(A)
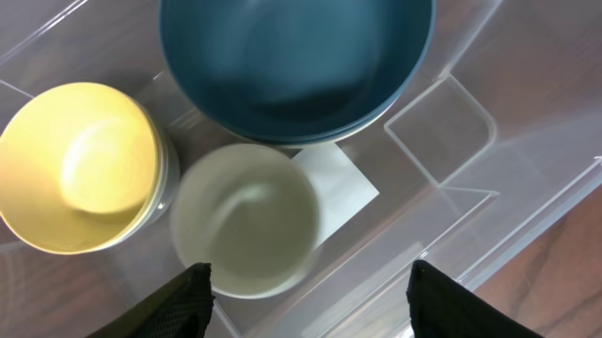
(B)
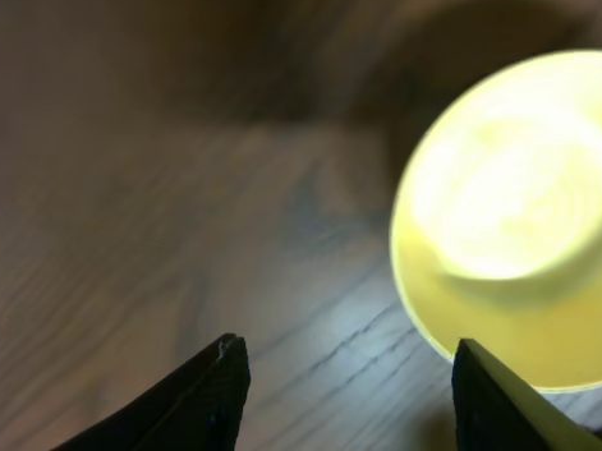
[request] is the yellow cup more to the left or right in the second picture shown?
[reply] Right
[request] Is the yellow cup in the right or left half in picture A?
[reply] Left
